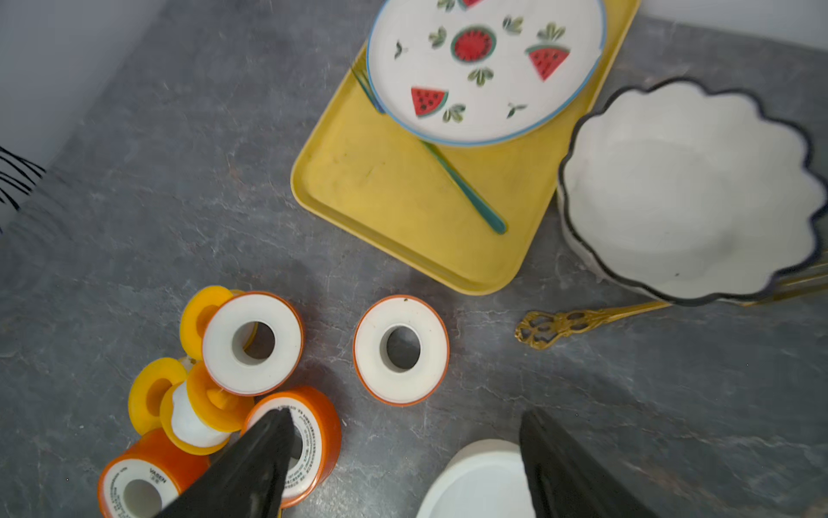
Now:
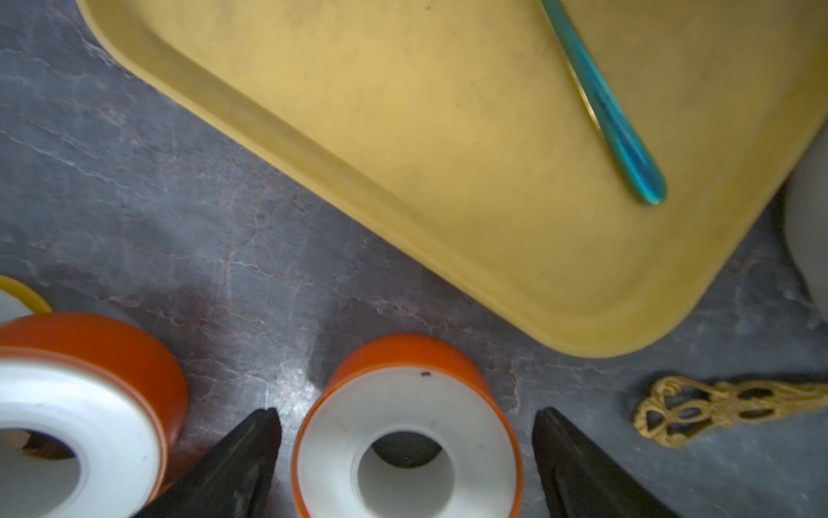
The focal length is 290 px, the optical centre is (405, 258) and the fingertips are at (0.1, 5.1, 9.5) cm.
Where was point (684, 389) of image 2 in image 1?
[541, 318]
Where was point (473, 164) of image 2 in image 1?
[426, 226]
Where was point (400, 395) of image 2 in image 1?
[395, 310]
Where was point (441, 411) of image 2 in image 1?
[412, 315]
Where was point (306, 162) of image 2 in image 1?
[362, 232]
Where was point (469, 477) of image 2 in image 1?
[426, 346]
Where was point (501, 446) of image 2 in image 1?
[439, 330]
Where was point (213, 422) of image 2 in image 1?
[315, 353]
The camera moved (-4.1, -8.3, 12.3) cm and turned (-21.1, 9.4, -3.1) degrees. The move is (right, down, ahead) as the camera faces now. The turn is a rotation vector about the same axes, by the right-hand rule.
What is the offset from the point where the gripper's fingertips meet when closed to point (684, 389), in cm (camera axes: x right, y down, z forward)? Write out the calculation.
Match in image 1: (541, 318)
Lens distortion: small
Corrected for the turn = (541, 318) rotated by (21.1, -9.4, 3.1) degrees = (485, 215)
Parallax in x = 485 - 684 = -199 px
Pixels from centre = 485 - 405 = 80 px
Depth = (focal length · move right - pixels from centre · move ahead) / parallax = (290 · (-4.1) - 80 · 12.3) / (-199) = (-1189 - 984) / (-199) = -2173 / (-199) = 10.9 cm
Right of the camera ≈ 10.5 cm
Down from the camera ≈ 4.6 cm
Offset = (right, down, depth) - fingertips = (10.5, 4.6, 10.9) - (0.1, 5.1, 9.5) = (10.4, -0.5, 1.4) cm
If I closed now, would that point be between the fingertips? no
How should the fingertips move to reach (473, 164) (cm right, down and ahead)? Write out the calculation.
Match in image 1: (426, 226)
Lens distortion: small
Corrected for the turn = (426, 226) rotated by (21.1, -9.4, 3.1) degrees = (382, 107)
Parallax in x = 382 - 473 = -91 px
Pixels from centre = 382 - 405 = -23 px
Depth = (focal length · move right - pixels from centre · move ahead) / parallax = (290 · (-4.1) - (-23) · 12.3) / (-91) = (-1189 - (-282.9)) / (-91) = -906.1 / (-91) = 10.0 cm
Right of the camera ≈ 2.3 cm
Down from the camera ≈ -3.0 cm
Offset = (right, down, depth) - fingertips = (2.3, -3.0, 10.0) - (0.1, 5.1, 9.5) = (2.2, -8.1, 0.5) cm
If I closed now, would that point be between the fingertips? no
